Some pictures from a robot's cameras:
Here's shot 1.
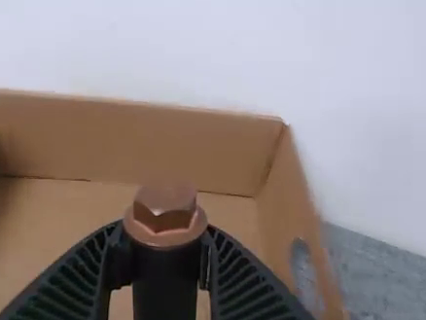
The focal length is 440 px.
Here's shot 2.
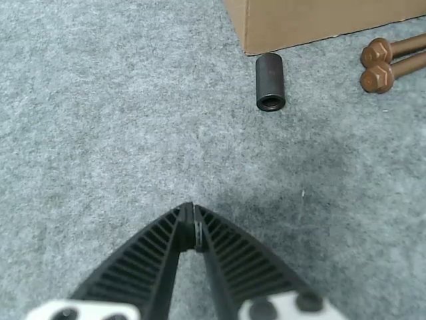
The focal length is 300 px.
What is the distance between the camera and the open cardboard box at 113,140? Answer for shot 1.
It's about 10.9 inches away.
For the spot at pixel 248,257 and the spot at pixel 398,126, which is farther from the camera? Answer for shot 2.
I'd go with the spot at pixel 398,126.
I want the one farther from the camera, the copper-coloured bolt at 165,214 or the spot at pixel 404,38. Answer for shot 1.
My answer is the spot at pixel 404,38.
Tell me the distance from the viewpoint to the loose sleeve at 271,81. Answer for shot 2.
Estimated at 7.5 inches.
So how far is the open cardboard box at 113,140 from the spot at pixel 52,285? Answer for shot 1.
Around 7.4 inches.
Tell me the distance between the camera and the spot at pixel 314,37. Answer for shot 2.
Roughly 8.6 inches.
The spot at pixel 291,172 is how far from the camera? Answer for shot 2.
Close to 7.0 inches.
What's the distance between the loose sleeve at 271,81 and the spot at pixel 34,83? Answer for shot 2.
It's about 6.8 inches.
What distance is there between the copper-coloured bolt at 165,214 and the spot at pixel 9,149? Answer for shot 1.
approx 8.2 inches
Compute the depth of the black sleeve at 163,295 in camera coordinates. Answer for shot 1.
About 4.8 inches from the camera.
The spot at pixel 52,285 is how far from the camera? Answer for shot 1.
Somewhere near 3.7 inches.
